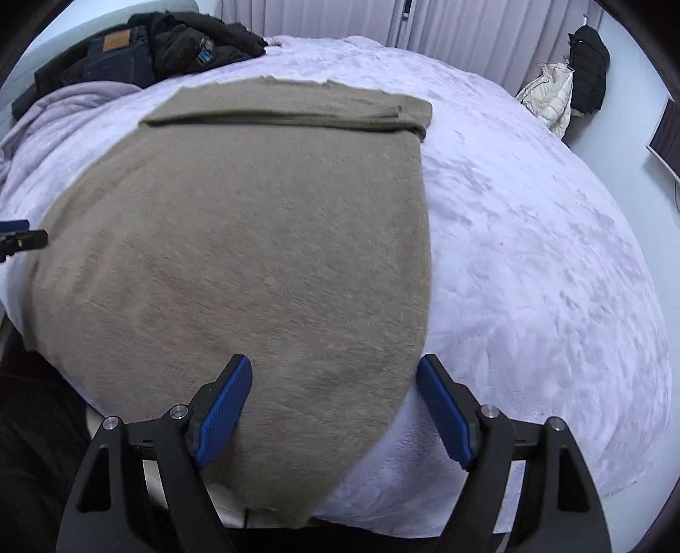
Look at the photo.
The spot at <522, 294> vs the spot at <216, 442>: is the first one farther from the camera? Yes.
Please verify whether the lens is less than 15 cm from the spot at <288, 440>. Yes.
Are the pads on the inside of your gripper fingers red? No, they're blue.
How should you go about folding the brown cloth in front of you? Pinch it gently by its edges or corners, lift it clear of the cover below, and smooth out wrinkles after laying it over.
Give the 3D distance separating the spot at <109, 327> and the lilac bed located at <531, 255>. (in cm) roughly 30.9 cm
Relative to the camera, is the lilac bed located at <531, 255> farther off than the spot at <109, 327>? Yes.
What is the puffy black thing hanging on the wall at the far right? It looks like a black padded jacket.
